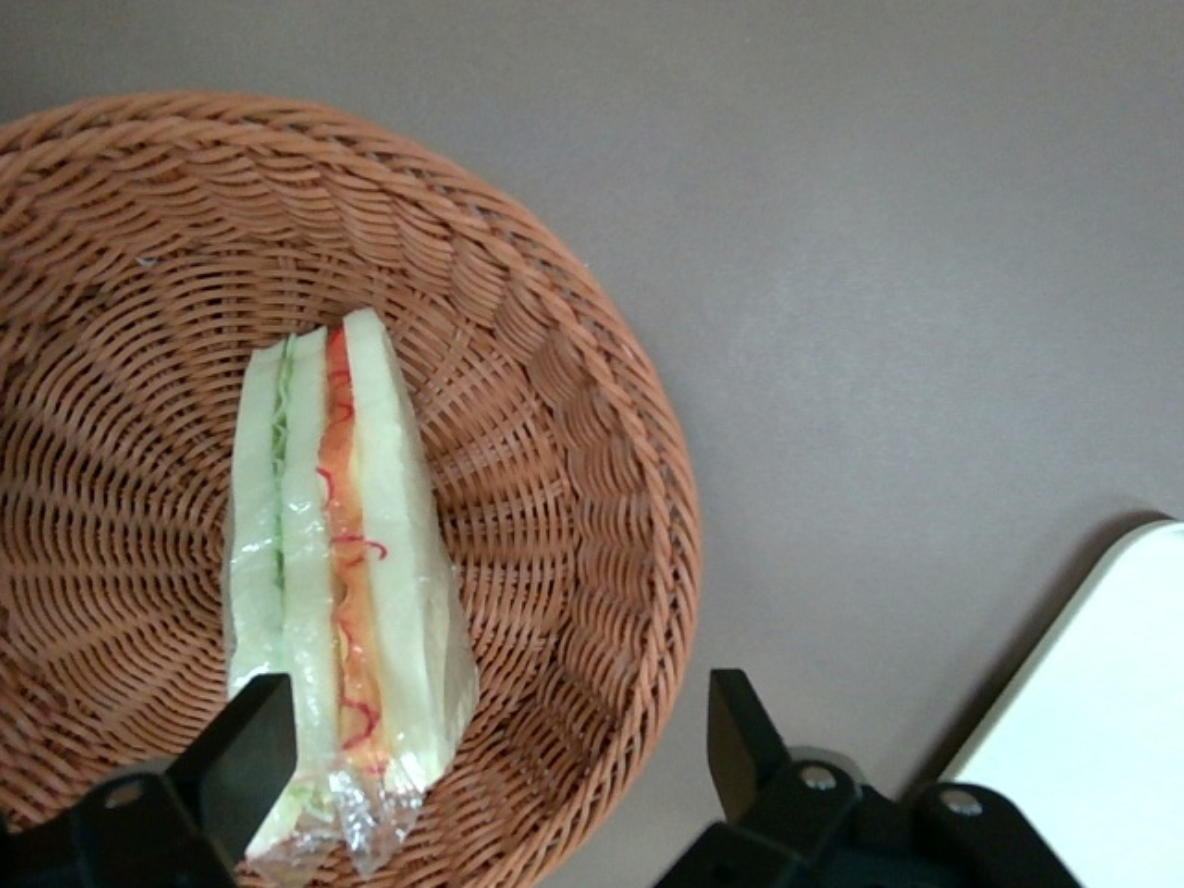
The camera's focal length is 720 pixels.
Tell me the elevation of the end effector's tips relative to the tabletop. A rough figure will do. 13 cm.
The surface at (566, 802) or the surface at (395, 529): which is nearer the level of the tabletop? The surface at (566, 802).
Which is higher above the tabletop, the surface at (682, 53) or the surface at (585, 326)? The surface at (585, 326).
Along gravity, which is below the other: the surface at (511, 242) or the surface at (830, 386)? The surface at (830, 386).
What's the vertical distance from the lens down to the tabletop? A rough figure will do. 28 cm.
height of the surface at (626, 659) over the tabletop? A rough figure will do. 5 cm.
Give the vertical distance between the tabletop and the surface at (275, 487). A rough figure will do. 7 cm.
